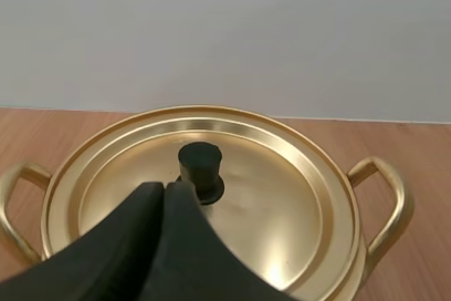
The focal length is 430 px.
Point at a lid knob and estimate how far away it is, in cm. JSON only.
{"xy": [199, 157], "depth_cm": 21.1}
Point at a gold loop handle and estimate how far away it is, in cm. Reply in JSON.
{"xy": [34, 174], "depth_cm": 21.8}
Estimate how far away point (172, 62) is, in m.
0.416
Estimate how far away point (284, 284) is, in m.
0.185
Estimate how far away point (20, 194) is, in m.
0.332
